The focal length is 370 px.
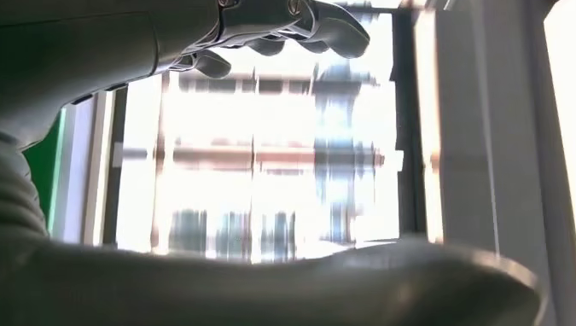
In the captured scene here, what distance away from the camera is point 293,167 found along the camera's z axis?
2.808m

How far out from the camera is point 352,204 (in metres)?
2.781

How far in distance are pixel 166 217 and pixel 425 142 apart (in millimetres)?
2035

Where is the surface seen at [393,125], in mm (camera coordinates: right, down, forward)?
(817, -297, 2896)

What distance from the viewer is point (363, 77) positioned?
2954 millimetres

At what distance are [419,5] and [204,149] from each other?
6.847ft

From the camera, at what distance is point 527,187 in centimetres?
259.8

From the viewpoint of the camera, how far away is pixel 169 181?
274.0 centimetres

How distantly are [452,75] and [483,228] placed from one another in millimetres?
1142

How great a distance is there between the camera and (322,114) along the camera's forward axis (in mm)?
2885

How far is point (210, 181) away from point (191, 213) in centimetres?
27.5

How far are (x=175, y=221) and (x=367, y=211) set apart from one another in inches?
55.95

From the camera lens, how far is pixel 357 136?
2.867 metres

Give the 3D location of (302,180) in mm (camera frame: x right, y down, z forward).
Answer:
(105, 130, 2794)

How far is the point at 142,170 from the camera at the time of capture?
8.988 feet

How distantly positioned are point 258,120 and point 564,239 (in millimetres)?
2184

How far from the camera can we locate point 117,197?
8.834 ft

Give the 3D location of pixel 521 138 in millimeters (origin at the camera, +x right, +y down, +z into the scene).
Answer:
(1663, -175, 2691)
